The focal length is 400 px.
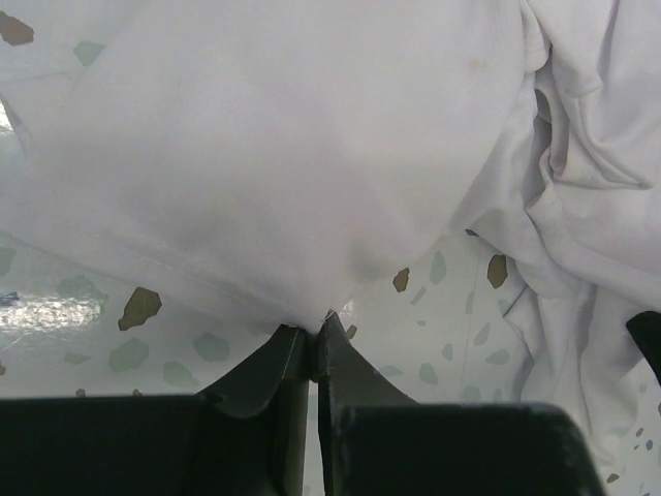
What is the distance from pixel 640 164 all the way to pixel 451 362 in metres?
0.14

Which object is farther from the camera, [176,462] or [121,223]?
[121,223]

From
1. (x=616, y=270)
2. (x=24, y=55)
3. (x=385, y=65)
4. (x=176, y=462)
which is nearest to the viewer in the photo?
(x=176, y=462)

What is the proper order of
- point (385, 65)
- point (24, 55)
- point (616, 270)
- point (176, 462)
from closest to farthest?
point (176, 462) → point (24, 55) → point (385, 65) → point (616, 270)

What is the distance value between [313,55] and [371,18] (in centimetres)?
2.9

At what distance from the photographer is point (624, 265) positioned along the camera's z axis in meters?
0.21

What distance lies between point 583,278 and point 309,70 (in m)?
0.17

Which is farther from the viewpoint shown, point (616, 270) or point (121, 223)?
point (616, 270)

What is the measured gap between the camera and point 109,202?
0.14 m

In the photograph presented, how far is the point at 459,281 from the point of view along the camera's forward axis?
0.695 feet

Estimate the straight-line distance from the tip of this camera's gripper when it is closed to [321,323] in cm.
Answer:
2.3

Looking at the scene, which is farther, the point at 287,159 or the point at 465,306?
the point at 465,306

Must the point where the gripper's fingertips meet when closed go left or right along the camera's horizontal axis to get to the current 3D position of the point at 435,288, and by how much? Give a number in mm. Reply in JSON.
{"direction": "right", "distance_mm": 59}

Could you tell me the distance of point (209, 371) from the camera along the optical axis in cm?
17.1

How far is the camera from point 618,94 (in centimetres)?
18.4

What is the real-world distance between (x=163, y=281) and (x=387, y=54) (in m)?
0.13

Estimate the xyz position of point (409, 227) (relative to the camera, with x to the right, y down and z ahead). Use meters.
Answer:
(0.031, -0.010, 0.175)

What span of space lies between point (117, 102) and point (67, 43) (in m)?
0.02

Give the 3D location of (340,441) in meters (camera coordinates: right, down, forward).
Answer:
(0.000, 0.015, 0.031)

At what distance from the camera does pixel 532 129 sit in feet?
0.61

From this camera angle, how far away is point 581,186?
20.3cm

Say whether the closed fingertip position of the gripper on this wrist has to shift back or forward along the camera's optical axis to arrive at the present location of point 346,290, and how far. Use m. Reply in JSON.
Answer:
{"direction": "forward", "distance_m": 0.026}

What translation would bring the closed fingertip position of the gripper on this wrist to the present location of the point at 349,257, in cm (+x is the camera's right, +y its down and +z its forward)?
(1.3, -2.2, 2.1)

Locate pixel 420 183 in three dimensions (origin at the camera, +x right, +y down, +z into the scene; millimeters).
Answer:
(36, -29, 173)

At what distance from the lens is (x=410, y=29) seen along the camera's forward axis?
16.3cm

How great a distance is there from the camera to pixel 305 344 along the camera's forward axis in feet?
0.35

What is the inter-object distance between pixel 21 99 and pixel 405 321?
178mm
